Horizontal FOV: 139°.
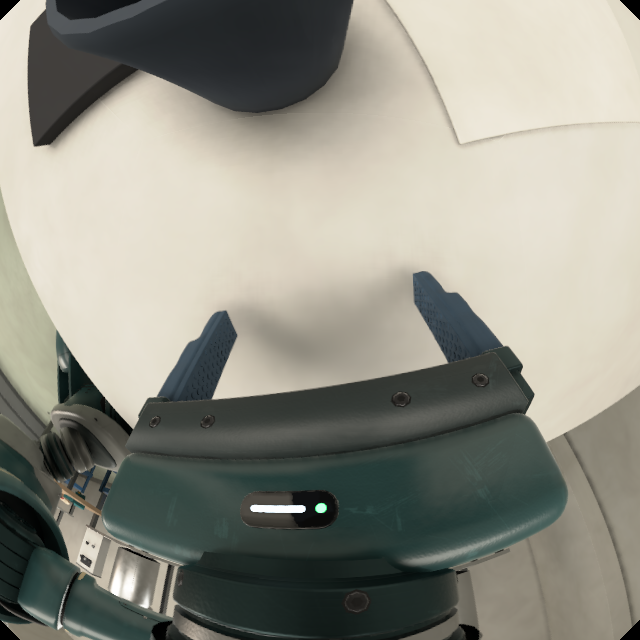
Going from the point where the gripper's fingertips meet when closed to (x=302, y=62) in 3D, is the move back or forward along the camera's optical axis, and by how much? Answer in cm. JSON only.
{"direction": "back", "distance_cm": 8.9}

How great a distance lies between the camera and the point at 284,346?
20.1 cm

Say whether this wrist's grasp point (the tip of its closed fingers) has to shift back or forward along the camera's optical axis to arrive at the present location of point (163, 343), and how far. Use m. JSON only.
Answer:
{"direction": "forward", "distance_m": 0.049}

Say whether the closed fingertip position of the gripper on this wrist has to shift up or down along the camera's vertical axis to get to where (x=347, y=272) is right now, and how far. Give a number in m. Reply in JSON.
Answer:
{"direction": "up", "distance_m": 0.022}

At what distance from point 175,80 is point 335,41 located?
0.062m

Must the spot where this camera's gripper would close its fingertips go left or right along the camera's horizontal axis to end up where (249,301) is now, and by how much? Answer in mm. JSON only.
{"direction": "left", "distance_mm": 49}

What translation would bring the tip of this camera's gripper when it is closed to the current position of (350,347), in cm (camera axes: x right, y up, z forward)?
(2.4, -2.9, 4.9)

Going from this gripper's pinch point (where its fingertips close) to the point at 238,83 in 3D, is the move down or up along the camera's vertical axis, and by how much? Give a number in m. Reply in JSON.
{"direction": "up", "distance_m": 0.078}

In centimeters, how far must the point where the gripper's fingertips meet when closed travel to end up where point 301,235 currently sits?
4.5

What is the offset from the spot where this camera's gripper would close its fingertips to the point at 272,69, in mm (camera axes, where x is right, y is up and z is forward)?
(-16, 78, -92)

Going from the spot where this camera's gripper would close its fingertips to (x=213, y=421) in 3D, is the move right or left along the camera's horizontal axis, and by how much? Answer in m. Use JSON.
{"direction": "left", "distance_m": 0.028}

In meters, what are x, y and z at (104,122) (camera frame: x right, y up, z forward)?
(-0.149, 0.137, 0.101)

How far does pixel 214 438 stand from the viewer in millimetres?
58

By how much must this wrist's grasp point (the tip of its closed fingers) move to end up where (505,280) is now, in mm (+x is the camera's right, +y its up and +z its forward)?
(144, 22, 15)

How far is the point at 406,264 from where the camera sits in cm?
16.4

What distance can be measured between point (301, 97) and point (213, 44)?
0.286ft

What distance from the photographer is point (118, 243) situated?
0.498ft

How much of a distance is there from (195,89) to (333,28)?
0.057m

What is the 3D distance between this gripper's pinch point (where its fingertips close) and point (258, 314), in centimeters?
5.5

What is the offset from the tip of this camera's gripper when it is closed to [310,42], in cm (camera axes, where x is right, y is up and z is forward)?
(-0.3, 8.2, -10.1)
